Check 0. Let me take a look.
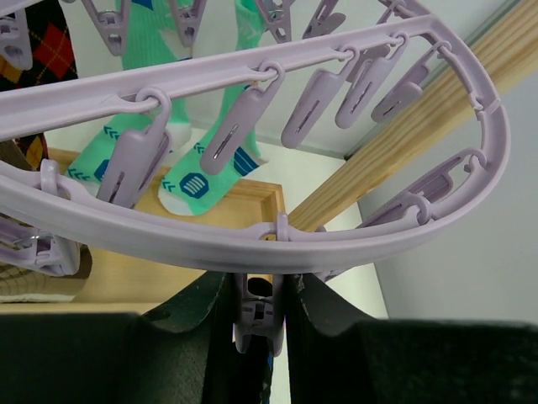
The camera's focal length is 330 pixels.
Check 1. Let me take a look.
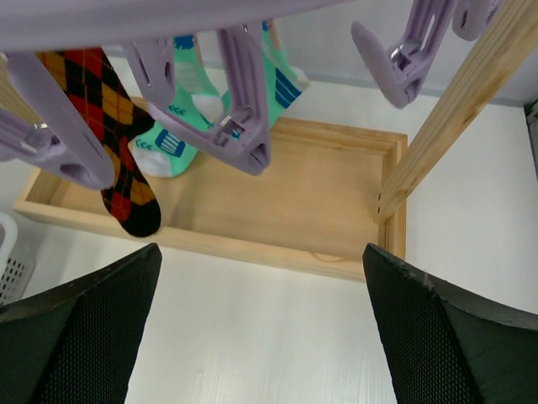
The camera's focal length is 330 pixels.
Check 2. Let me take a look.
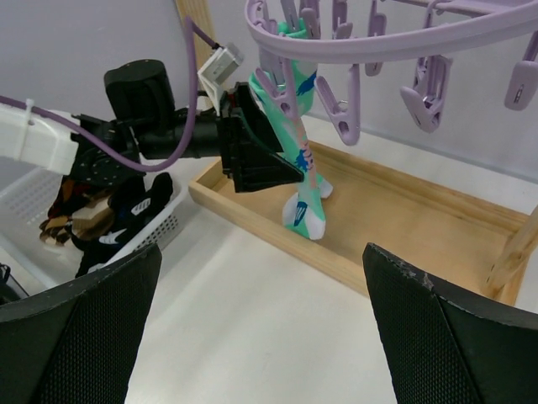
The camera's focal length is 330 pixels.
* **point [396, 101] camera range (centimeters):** 71.2
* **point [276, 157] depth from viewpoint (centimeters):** 39.0
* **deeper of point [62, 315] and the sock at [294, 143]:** sock at [294, 143]
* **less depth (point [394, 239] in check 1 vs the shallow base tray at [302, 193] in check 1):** point [394, 239] in check 1
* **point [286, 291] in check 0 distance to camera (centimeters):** 9.3
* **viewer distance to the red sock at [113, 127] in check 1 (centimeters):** 37.4
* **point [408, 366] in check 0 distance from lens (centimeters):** 3.2
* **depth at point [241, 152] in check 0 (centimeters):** 49.3
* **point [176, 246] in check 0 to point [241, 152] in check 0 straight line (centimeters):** 41.8
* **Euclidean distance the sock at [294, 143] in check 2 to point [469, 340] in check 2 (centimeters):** 31.8
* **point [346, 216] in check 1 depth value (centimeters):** 51.8
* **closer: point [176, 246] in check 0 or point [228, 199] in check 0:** point [176, 246] in check 0
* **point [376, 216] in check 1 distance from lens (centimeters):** 50.4
